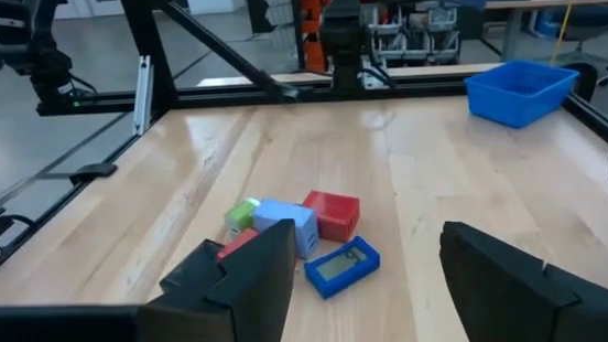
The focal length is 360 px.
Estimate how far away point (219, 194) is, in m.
0.452
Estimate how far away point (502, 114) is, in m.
0.542
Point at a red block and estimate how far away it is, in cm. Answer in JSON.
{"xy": [330, 214], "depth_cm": 36.1}
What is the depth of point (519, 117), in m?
0.524
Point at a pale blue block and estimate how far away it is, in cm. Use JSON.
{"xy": [277, 211], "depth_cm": 34.5}
